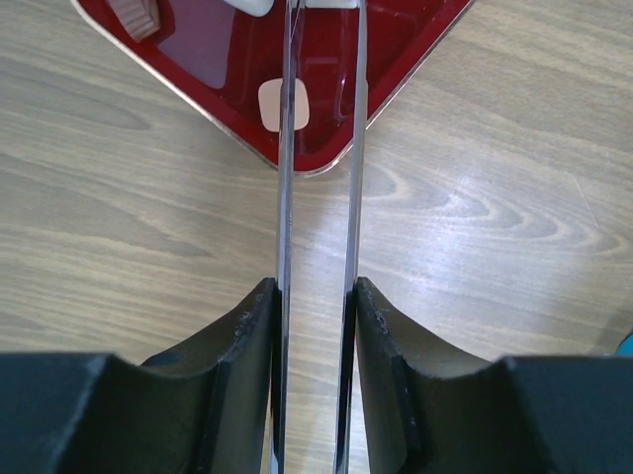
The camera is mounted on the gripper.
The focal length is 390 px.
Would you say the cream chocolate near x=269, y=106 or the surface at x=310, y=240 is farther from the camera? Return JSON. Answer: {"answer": "surface at x=310, y=240"}
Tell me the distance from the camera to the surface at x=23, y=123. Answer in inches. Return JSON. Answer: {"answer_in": 9.0}
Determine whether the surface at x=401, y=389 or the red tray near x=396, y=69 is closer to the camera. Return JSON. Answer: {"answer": "surface at x=401, y=389"}
